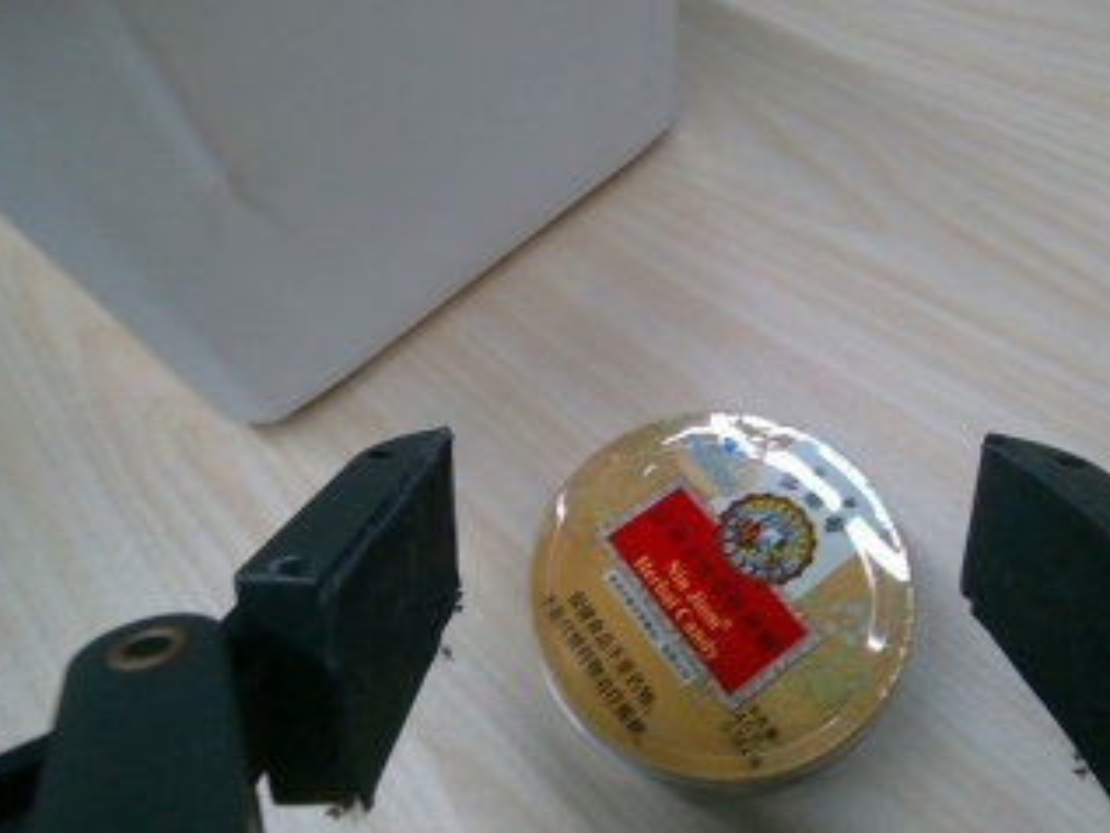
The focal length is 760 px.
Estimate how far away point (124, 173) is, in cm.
12.6
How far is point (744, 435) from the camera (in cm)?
15.2
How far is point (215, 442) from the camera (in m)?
0.189
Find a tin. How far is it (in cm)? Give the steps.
Pixel: (719, 582)
Endpoints: (533, 603), (912, 603)
Apparent size = 912 − 533 = 379 px
True size ≈ 6.6 cm
Depth = focal length × true size / apparent size = 760 × 6.6 / 379 = 13.2 cm
